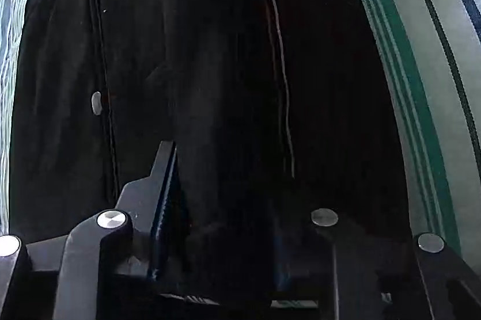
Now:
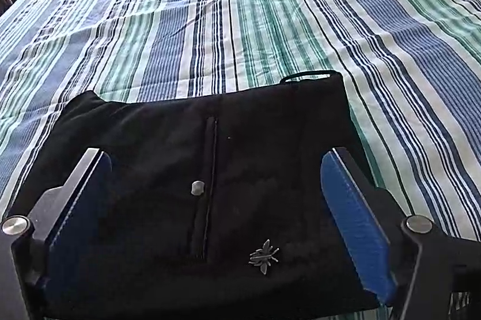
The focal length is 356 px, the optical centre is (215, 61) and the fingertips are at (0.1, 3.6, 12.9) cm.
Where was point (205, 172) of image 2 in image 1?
[99, 73]
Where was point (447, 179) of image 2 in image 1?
out of view
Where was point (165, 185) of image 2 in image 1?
[81, 107]
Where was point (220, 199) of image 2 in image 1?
[117, 117]
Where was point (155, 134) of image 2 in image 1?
[68, 27]
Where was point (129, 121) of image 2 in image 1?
[54, 13]
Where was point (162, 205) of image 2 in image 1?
[82, 136]
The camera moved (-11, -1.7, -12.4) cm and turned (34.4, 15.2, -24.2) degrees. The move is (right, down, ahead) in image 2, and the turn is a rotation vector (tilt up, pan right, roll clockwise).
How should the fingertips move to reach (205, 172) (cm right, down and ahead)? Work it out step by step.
In image 1: (99, 73)
Lens distortion: small
Without the rotation = (99, 73) rotated by (-34.4, -15.2, 24.2) degrees = (-103, 237)
Shift in x = -103 - 205 = -308 px
Pixels from centre = -103 - 215 = -318 px
Depth = (focal length · move right - pixels from centre · move ahead) / shift = (356 · (-11) - (-318) · (-12.4)) / (-308) = (-3916 - 3943.2) / (-308) = -7859.2 / (-308) = 25.5 cm
Right of the camera ≈ -0.7 cm
Down from the camera ≈ 8.2 cm
From the fingertips = (right, down, depth) - fingertips = (-0.7, 8.2, 25.5) - (0.1, 3.6, 12.9) = (-0.8, 4.6, 12.6) cm
Would the fingertips close on that exact spot? no
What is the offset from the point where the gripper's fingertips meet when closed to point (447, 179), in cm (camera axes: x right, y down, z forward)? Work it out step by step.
In image 1: out of view, so can't triangulate
Depth ≈ 23.1 cm
Right of the camera ≈ 18.8 cm
Down from the camera ≈ 9.5 cm
From the fingertips = (right, down, depth) - fingertips = (18.8, 9.5, 23.1) - (0.1, 3.6, 12.9) = (18.7, 5.9, 10.2) cm
Would the fingertips close on that exact spot? no
